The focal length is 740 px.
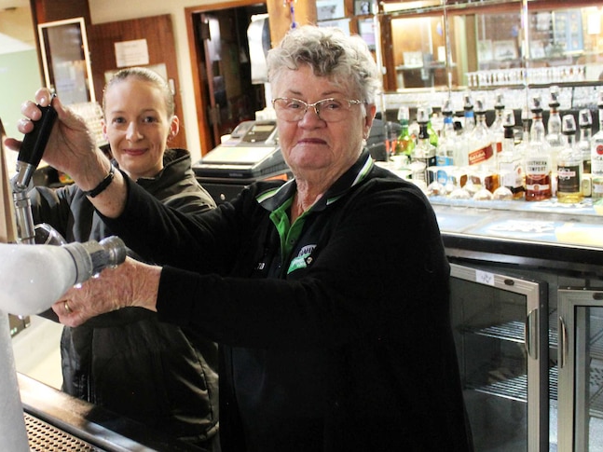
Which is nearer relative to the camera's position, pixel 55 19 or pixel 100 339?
pixel 100 339

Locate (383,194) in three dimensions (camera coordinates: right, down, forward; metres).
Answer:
(0.14, -0.05, 1.28)

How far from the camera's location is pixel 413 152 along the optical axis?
328cm

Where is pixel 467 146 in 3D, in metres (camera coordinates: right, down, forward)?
(0.69, -0.33, 3.11)

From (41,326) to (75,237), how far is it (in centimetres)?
173

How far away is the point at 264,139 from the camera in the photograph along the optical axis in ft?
12.6

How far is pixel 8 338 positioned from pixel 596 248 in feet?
5.79

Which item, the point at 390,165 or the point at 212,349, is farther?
the point at 390,165

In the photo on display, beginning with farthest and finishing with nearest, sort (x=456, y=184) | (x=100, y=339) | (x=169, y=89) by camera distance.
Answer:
(x=456, y=184) → (x=169, y=89) → (x=100, y=339)

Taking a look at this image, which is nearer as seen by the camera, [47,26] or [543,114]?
[543,114]

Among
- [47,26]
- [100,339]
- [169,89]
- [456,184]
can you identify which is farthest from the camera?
[47,26]

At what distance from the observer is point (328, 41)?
1.37m

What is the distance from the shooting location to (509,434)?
268 cm

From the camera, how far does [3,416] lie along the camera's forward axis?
0.89 metres

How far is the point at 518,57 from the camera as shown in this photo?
186 inches

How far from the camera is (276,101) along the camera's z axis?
1.45 meters

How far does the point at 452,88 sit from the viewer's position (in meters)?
3.40

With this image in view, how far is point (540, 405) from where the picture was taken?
2.23 meters

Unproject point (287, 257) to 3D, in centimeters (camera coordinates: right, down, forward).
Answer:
(-3, 6, 140)

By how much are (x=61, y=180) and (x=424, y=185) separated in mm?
3830

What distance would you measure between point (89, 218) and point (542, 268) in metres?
1.38

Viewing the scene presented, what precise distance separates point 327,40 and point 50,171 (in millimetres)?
5008

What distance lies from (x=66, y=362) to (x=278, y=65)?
93 cm
